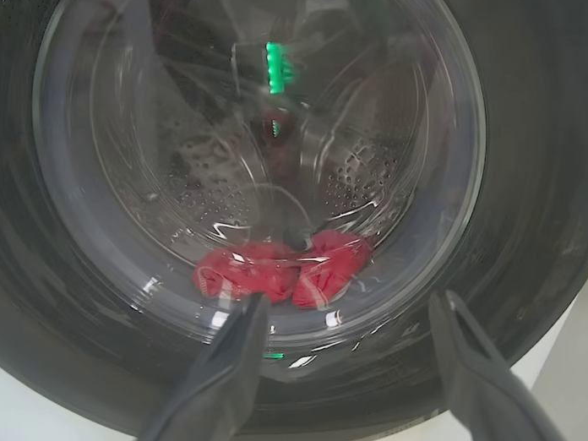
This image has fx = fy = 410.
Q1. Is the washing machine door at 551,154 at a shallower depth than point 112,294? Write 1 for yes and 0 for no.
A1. 1

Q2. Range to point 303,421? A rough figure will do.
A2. ~35 cm

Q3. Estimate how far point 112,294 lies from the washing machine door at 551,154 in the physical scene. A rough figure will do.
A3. ~35 cm

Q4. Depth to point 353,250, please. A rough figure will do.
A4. ~40 cm

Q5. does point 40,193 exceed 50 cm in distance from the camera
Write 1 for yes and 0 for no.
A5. 0

